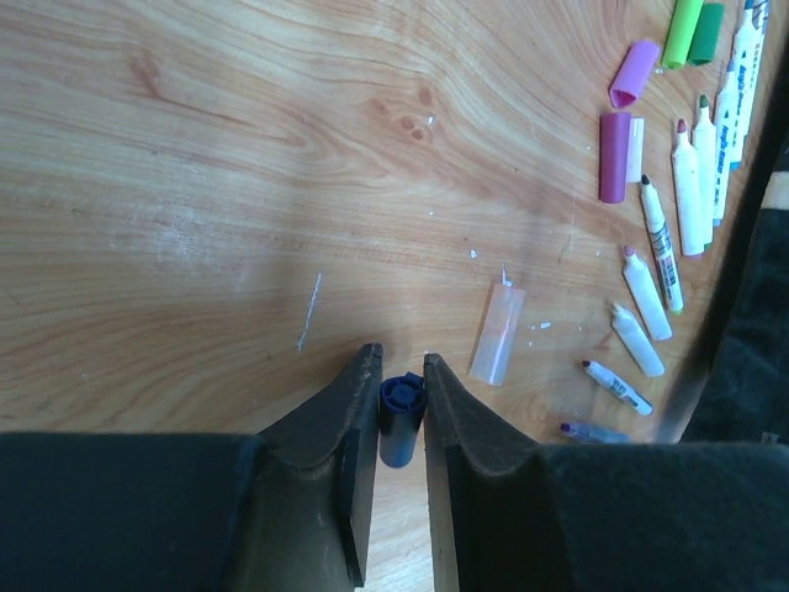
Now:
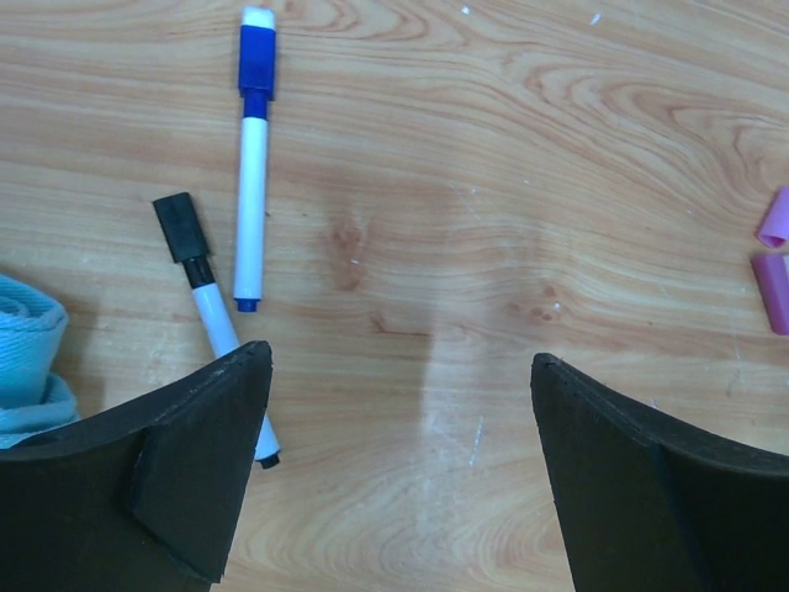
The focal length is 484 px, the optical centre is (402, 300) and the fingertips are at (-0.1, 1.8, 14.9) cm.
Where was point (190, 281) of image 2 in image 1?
out of view
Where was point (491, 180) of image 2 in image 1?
out of view
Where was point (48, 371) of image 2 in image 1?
out of view
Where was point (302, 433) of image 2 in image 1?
out of view
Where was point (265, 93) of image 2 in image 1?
out of view
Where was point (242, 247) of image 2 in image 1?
out of view
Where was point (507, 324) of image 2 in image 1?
[368, 134]
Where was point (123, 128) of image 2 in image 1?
out of view
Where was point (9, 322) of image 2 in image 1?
out of view
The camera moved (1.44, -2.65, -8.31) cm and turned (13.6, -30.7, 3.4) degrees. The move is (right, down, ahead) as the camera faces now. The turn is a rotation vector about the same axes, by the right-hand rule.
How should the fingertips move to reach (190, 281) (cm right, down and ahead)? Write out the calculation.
Match in image 1: out of view, so can't triangulate
Estimated depth ~ 17.1 cm
Right of the camera = (x - centre x) * depth / focal length = (190 - 402) * 17.1 / 484 = -7.5 cm
Down from the camera = (y - centre y) * depth / focal length = (281 - 300) * 17.1 / 484 = -0.7 cm
From the fingertips = (right, down, depth) - fingertips = (-7.5, -0.7, 17.1) - (-0.1, 1.8, 14.9) = (-7.4, -2.5, 2.2) cm
Is that point where the fingertips would close? no
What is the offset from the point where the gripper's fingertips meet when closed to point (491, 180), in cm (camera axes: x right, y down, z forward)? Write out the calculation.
Match in image 1: out of view, so can't triangulate
Estimated depth ~ 20.8 cm
Right of the camera = (x - centre x) * depth / focal length = (491 - 402) * 20.8 / 484 = 3.8 cm
Down from the camera = (y - centre y) * depth / focal length = (180 - 300) * 20.8 / 484 = -5.2 cm
From the fingertips = (right, down, depth) - fingertips = (3.8, -5.2, 20.8) - (-0.1, 1.8, 14.9) = (3.9, -7.0, 5.9) cm
Is that point where the fingertips would close? no
